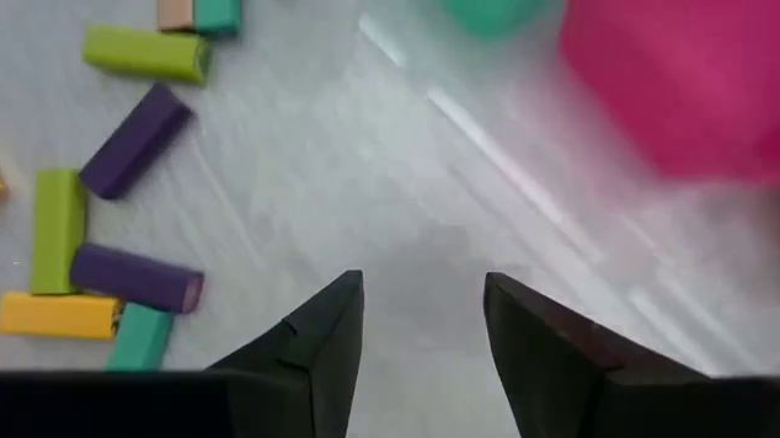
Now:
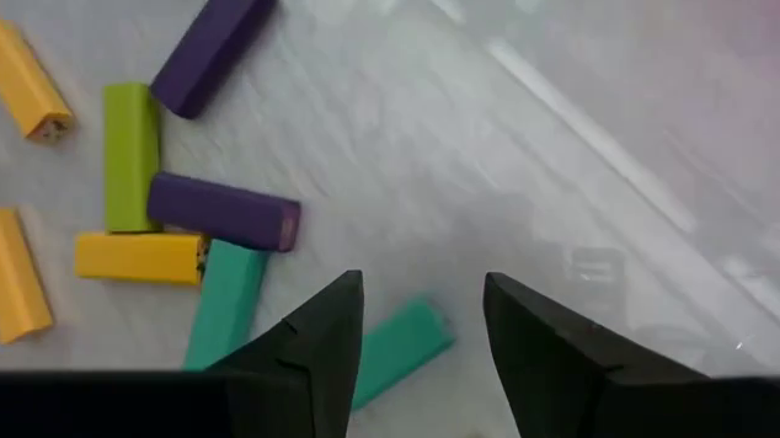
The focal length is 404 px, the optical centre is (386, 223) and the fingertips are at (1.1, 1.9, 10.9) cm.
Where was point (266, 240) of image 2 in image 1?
[172, 303]
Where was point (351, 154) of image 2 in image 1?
[246, 235]
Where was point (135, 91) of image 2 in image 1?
[65, 175]
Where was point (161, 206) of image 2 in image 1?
[83, 272]
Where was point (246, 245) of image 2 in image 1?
[155, 307]
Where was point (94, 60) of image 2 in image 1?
[30, 144]
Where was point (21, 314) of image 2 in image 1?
out of view
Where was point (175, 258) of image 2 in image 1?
[92, 317]
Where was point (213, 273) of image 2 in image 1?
[126, 330]
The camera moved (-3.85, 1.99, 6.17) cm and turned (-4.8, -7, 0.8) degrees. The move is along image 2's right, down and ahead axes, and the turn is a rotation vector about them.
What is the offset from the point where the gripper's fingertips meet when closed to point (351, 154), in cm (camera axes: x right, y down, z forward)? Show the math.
Same point in image 1: (246, 235)
Lens distortion: small
Without the rotation = (246, 235) rotated by (4.8, 7, -0.8) degrees = (299, 203)
Shift in x = 299 − 351 = -52 px
Pixels from centre = 299 − 386 = -87 px
Depth = (focal length × move right − pixels from centre × move ahead) ÷ shift = (404 × (-3.85) − (-87) × 6.17) ÷ (-52) = (-1555.4 − (-536.79)) ÷ (-52) = -1018.61 ÷ (-52) = 19.6 cm
Right of the camera = (x − centre x) × depth ÷ focal length = (351 − 386) × 19.6 ÷ 404 = -1.7 cm
Down from the camera = (y − centre y) × depth ÷ focal length = (154 − 223) × 19.6 ÷ 404 = -3.3 cm
From the fingertips = (right, down, depth) − fingertips = (-1.7, -3.3, 19.6) − (1.1, 1.9, 10.9) = (-2.8, -5.2, 8.7) cm
Between the fingers? no
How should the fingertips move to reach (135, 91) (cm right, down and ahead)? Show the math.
Same point in image 1: (65, 175)
Lens distortion: small
Without the rotation = (65, 175) rotated by (4.8, 7, -0.8) degrees = (135, 150)
Shift in y = 150 − 91 = 59 px
Pixels from centre = 150 − 223 = -73 px
Depth = (focal length × move down − pixels from centre × move ahead) ÷ shift = (404 × 1.99 − (-73) × 6.17) ÷ 59 = (803.96 − (-450.41)) ÷ 59 = 1254.37 ÷ 59 = 21.3 cm
Right of the camera = (x − centre x) × depth ÷ focal length = (135 − 386) × 21.3 ÷ 404 = -13.2 cm
Down from the camera = (y − centre y) × depth ÷ focal length = (91 − 223) × 21.3 ÷ 404 = -7.0 cm
From the fingertips = (right, down, depth) − fingertips = (-13.2, -7.0, 21.3) − (1.1, 1.9, 10.9) = (-14.3, -8.9, 10.4) cm
Between the fingers? no
